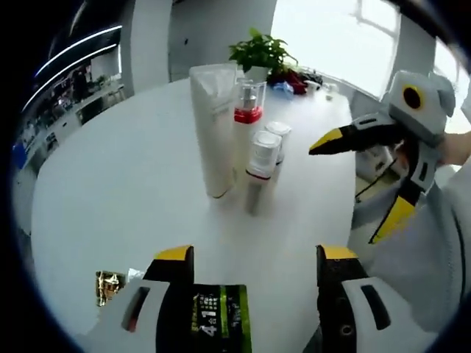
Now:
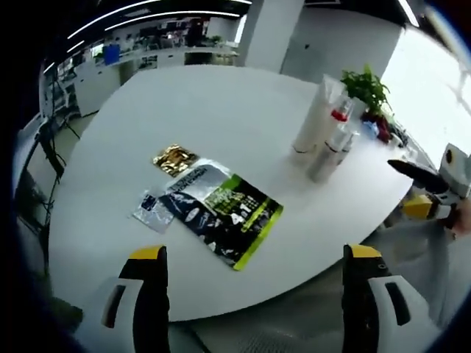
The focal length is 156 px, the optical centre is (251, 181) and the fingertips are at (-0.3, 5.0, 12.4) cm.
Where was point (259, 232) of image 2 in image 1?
[240, 327]
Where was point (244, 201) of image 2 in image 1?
[201, 307]
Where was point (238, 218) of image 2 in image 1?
[210, 329]
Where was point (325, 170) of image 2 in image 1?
[265, 197]
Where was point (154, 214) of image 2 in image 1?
out of view
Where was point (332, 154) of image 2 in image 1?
[264, 183]
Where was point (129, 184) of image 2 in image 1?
out of view
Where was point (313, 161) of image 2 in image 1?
[246, 193]
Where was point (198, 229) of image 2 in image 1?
out of view
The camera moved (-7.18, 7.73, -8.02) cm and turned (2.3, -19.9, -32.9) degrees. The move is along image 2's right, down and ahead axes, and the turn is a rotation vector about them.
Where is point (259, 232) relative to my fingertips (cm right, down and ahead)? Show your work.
In image 1: (240, 327)
Lens distortion: too large to triangulate
Depth by eye ≈ 20.3 cm
Right of the camera ≈ 1.1 cm
Down from the camera ≈ 6.8 cm
From the fingertips = (right, down, depth) - fingertips = (1.1, 6.8, 20.3) - (-0.3, 5.0, 12.4) = (1.4, 1.8, 7.9) cm
If I closed now, would that point be between the fingertips? no
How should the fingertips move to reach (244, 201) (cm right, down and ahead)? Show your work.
In image 1: (201, 307)
Lens distortion: too large to triangulate
Depth by eye ≈ 22.7 cm
Right of the camera = (x - centre x) * depth / focal length = (244 - 251) * 22.7 / 156 = -1.0 cm
Down from the camera = (y - centre y) * depth / focal length = (201 - 181) * 22.7 / 156 = 2.9 cm
From the fingertips = (right, down, depth) - fingertips = (-1.0, 2.9, 22.7) - (-0.3, 5.0, 12.4) = (-0.7, -2.1, 10.3) cm
If I closed now, would that point be between the fingertips? no
